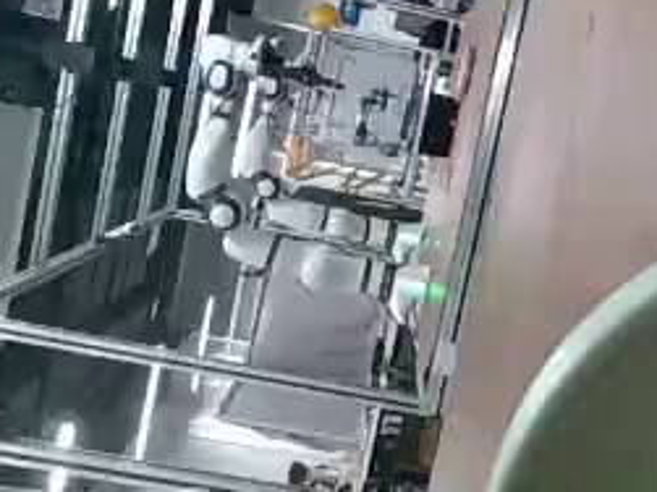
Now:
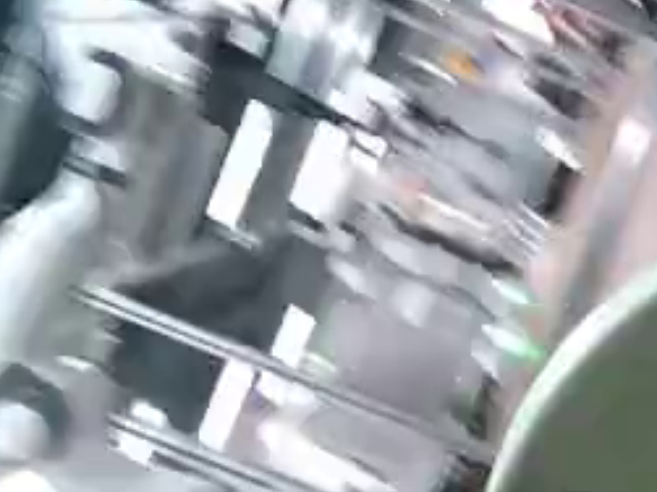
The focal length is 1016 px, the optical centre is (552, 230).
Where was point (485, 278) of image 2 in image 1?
[383, 228]
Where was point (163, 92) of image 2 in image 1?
out of view
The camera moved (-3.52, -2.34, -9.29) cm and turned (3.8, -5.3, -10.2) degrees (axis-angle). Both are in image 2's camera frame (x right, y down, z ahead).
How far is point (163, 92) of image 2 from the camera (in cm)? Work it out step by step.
In image 1: out of view, so can't triangulate
Depth ≈ 123.4 cm
